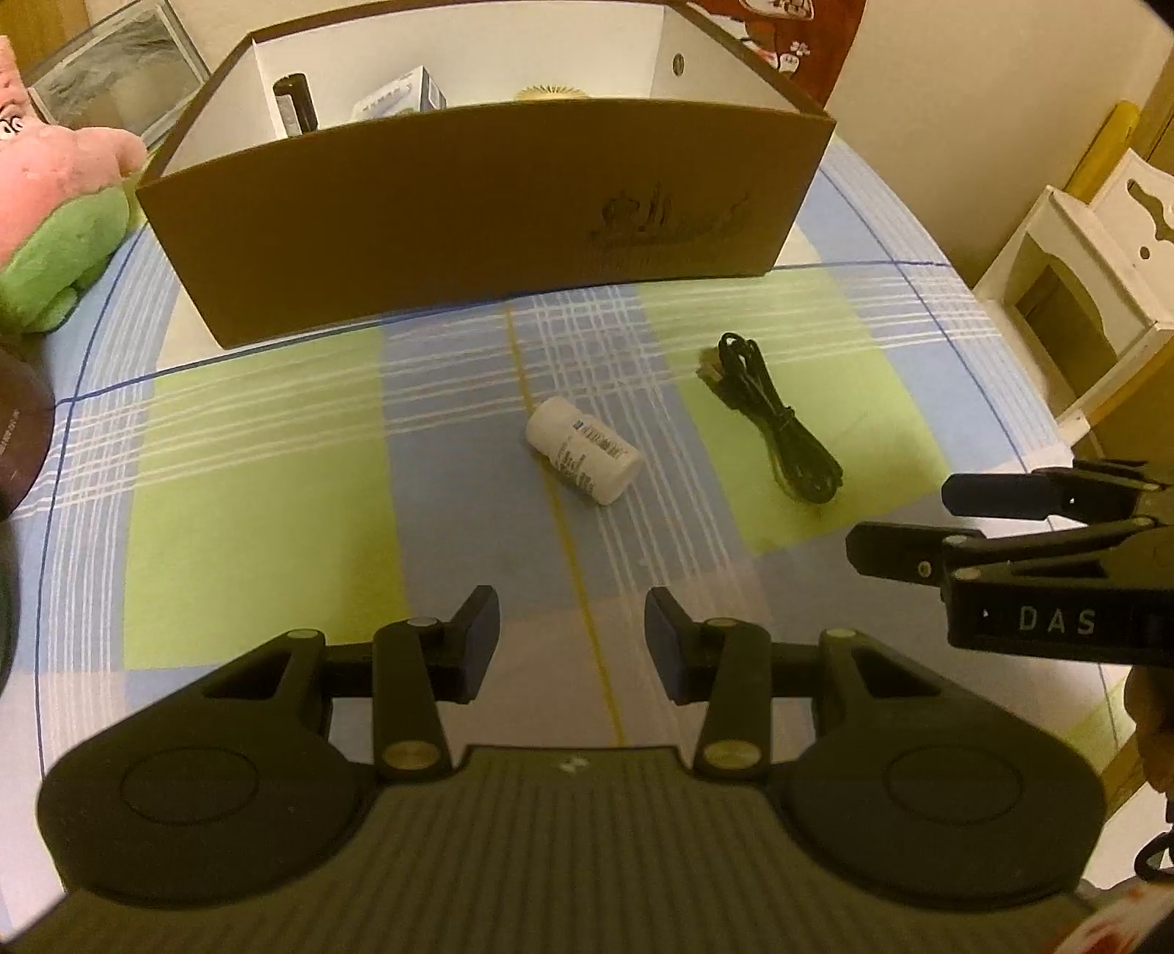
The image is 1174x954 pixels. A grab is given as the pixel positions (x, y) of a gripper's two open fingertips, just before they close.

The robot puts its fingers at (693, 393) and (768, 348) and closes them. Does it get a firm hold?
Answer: Yes

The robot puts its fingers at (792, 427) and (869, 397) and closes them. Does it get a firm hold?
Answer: No

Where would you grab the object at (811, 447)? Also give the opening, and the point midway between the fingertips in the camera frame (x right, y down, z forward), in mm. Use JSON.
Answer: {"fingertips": [[745, 437], [797, 411]], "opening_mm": 37, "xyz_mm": [101, -21, 264]}

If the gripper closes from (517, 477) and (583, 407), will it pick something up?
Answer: Yes

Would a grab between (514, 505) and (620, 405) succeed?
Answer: Yes

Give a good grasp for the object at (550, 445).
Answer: [[530, 404], [632, 522]]

